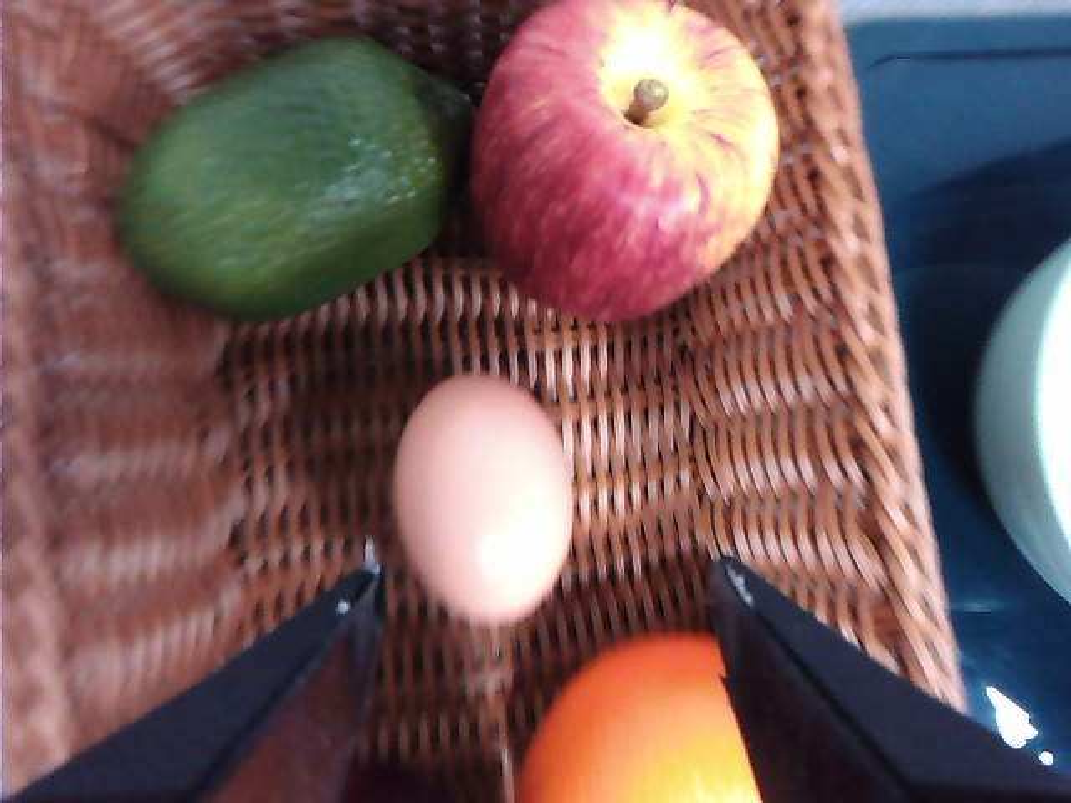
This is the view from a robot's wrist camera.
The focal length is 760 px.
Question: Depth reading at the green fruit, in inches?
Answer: 6.3 inches.

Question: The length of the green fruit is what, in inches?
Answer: 3.3 inches.

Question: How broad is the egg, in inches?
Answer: 1.7 inches.

